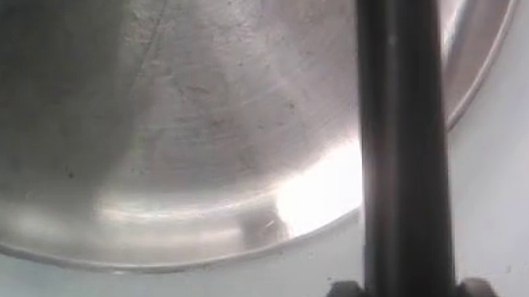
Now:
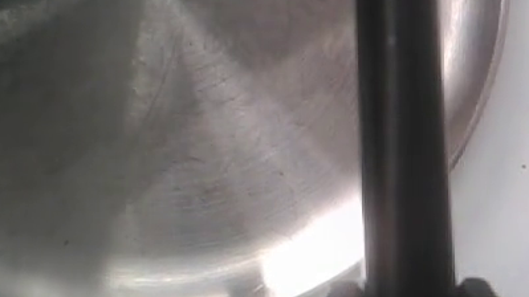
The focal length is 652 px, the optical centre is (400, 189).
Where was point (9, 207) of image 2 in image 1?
[10, 138]
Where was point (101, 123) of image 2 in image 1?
[101, 50]
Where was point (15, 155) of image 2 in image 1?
[12, 83]
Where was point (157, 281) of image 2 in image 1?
[165, 216]
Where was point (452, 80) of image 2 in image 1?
[472, 5]
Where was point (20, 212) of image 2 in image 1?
[21, 144]
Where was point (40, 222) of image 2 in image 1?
[42, 153]
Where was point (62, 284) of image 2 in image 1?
[68, 218]
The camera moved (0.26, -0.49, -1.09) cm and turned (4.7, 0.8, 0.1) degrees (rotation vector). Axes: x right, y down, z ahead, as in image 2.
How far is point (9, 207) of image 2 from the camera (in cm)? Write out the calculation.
Same point in image 1: (10, 138)
Lens distortion: too large to triangulate
Estimated depth ≈ 22.9 cm
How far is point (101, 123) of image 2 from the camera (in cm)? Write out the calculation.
Same point in image 1: (101, 50)
Lens distortion: small
With the camera's turn undone = (101, 50) rotated by (-4.7, -0.8, -0.1) degrees = (94, 105)
Disparity in y = 105 - 123 = -18 px
Pixels from centre = 105 - 189 = -84 px
Depth = (focal length · move down - pixels from centre · move ahead) / disparity = (652 · (-0.49) - (-84) · (-1.09)) / (-18) = (-319.48 - 91.56) / (-18) = -411.04 / (-18) = 22.8 cm
